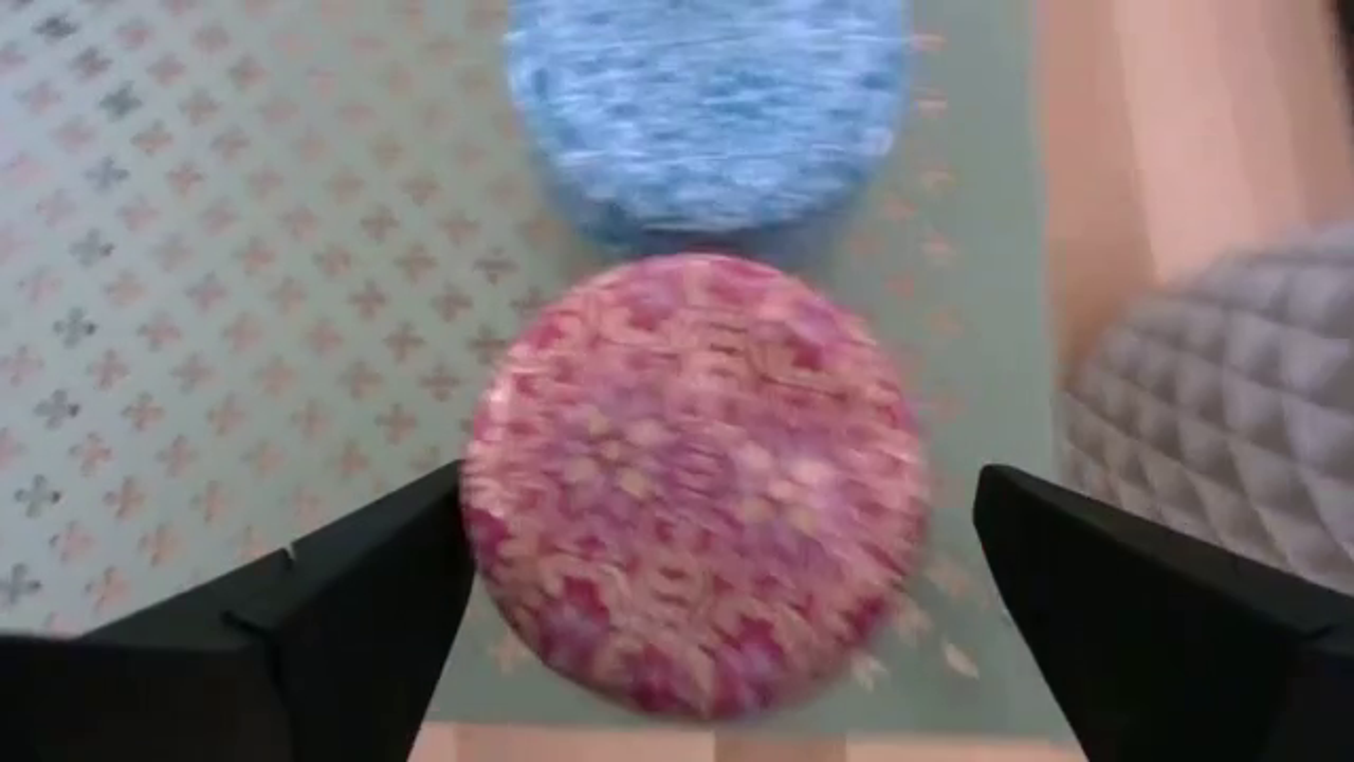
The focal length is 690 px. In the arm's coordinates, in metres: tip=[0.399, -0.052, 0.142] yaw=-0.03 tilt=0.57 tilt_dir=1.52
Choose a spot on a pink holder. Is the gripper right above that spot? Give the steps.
Pink holder: pixel (699, 468)
Where the gripper would land: (741, 498)
Gap right in the picture ≈ -0.007 m
Gap up in the picture ≈ 0.004 m
Picture right, in the arm's axes = (cos(yaw), sin(yaw)) = (cos(-0.03), sin(-0.03)) = (1.000, -0.030)
Picture up, in the arm's axes = (-sin(yaw), cos(yaw)) = (0.030, 1.000)
Move = gap right × picture right + gap up × picture up = -0.007 × (1.000, -0.030) + 0.004 × (0.030, 1.000) = (-0.007, 0.004) m
Goal = tip + move = (0.399, -0.052) + (-0.007, 0.004) = (0.392, -0.048) m
Length of the move = √((-0.007)² + 0.004²) = 0.008 m
Lined up (within 0.02 m)? 0.008 < 0.02, so yes
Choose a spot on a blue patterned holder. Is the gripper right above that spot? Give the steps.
Blue patterned holder: pixel (711, 106)
Where the gripper would land: (741, 498)
Gap right in the picture ≈ -0.006 m
Gap up in the picture ≈ 0.056 m
Picture right, in the arm's axes = (cos(yaw), sin(yaw)) = (cos(-0.03), sin(-0.03)) = (1.000, -0.030)
Picture up, in the arm's axes = (-sin(yaw), cos(yaw)) = (0.030, 1.000)
Move = gap right × picture right + gap up × picture up = -0.006 × (1.000, -0.030) + 0.056 × (0.030, 1.000) = (-0.004, 0.056) m
Goal = tip + move = (0.399, -0.052) + (-0.004, 0.056) = (0.395, 0.004) m
Length of the move = √((-0.004)² + 0.056²) = 0.056 m
Lined up (within 0.02 m)? 0.056 ≥ 0.02, so no
